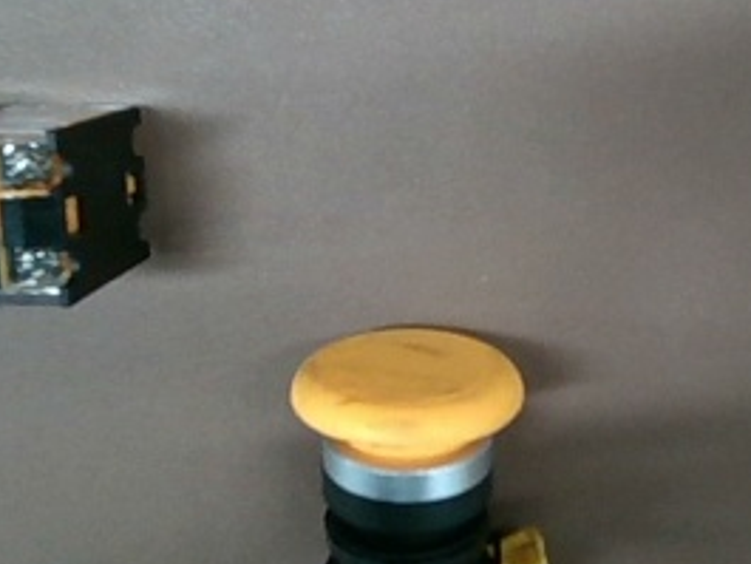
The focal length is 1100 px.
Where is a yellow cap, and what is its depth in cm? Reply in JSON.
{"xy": [403, 398], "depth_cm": 17.7}
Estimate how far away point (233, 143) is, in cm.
19.8
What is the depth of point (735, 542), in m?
0.20
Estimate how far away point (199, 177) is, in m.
0.20
